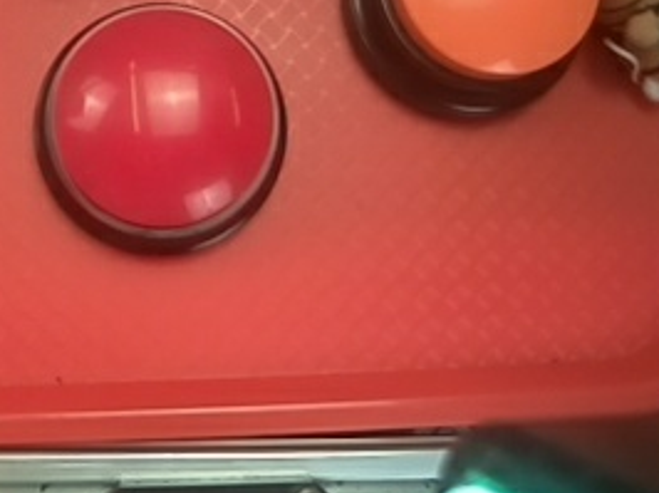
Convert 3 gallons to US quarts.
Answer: 12 quarts
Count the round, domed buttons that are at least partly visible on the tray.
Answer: There are two domed buttons at least partly visible.
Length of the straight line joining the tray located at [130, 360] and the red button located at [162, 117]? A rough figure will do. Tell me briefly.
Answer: About 0.09 m, straight-line.
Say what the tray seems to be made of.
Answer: It seems to be made of molded plastic with a textured surface.
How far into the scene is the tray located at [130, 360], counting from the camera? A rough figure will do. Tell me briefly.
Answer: 0.28 m from the camera.
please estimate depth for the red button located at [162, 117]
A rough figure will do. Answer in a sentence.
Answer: The camera is 0.27 m from the red button located at [162, 117].
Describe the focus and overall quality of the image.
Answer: The image is somewhat blurry and low in resolution, with little fine detail.
